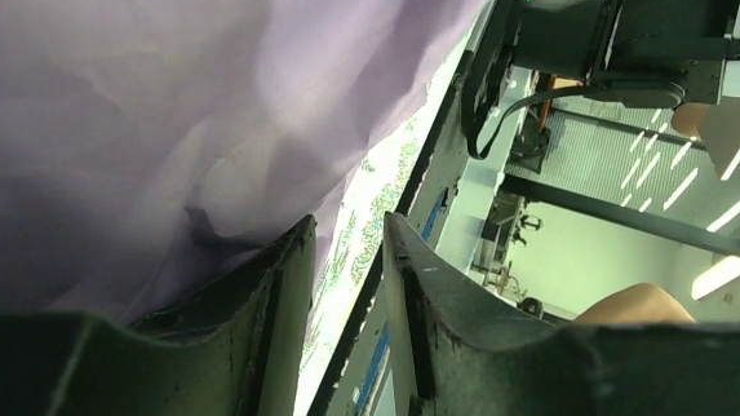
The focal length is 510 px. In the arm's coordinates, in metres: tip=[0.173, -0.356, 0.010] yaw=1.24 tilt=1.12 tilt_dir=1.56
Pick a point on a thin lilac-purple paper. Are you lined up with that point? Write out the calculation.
Thin lilac-purple paper: at (178, 35)
Where the gripper would land if it went straight down: (313, 217)
Error right in the picture ≈ -0.042 m
Error up in the picture ≈ 0.070 m
Picture right, in the arm's axes = (cos(yaw), sin(yaw)) = (cos(1.24), sin(1.24)) = (0.325, 0.946)
Picture up, in the arm's axes = (-sin(yaw), cos(yaw)) = (-0.946, 0.325)
Move = error right · picture right + error up · picture up = -0.042 · (0.325, 0.946) + 0.070 · (-0.946, 0.325) = (-0.080, -0.017) m
New position = tip + move = (0.173, -0.356) + (-0.080, -0.017) = (0.093, -0.373) m
Distance to move = √((-0.080)² + (-0.017)²) = 0.082 m
Lined up (within 0.02 m)? 0.082 ≥ 0.02, so no
